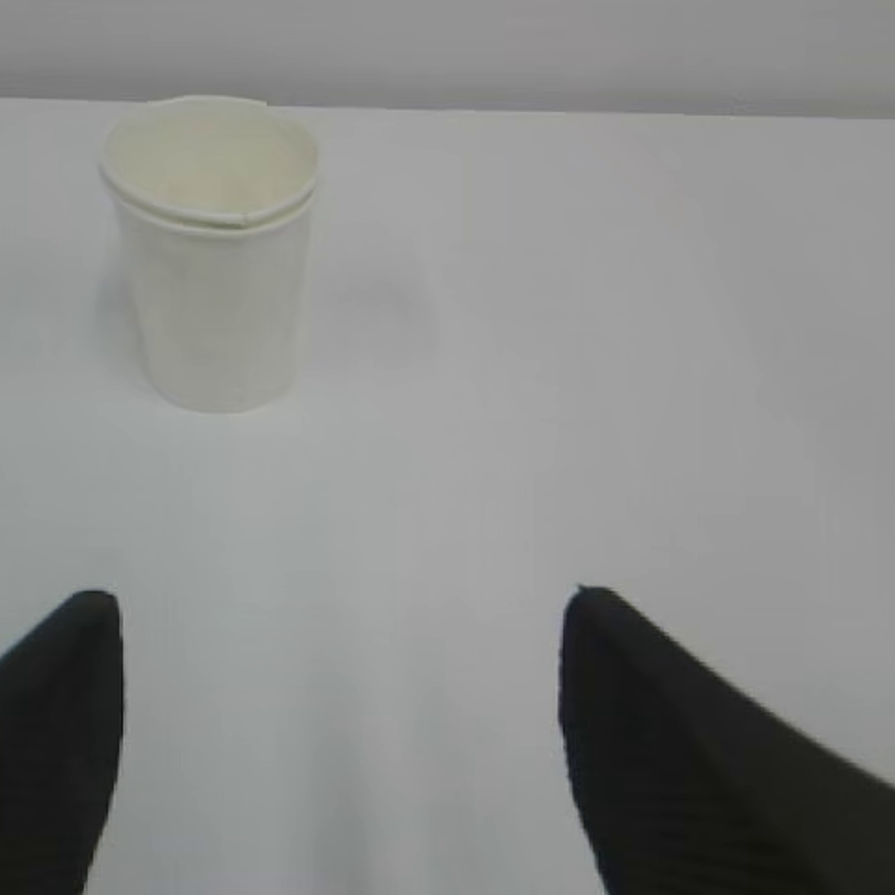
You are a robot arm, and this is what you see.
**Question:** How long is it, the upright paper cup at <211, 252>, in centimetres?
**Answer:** ~10.5 cm

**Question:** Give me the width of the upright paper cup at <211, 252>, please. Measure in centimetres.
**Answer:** ~5.5 cm

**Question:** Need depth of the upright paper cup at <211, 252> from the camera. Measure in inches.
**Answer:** ~10.5 in

